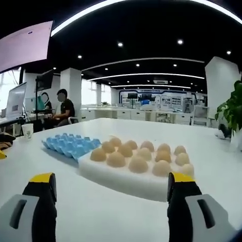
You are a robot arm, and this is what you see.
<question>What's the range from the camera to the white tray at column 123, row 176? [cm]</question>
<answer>20.0 cm</answer>
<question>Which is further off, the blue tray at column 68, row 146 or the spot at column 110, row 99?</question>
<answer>the spot at column 110, row 99</answer>
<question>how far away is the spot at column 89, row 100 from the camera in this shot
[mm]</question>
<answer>5172 mm</answer>
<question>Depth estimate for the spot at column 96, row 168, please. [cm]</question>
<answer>22.3 cm</answer>
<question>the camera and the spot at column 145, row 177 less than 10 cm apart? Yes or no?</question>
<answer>no</answer>
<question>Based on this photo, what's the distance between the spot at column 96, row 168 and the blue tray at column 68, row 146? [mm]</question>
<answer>146 mm</answer>
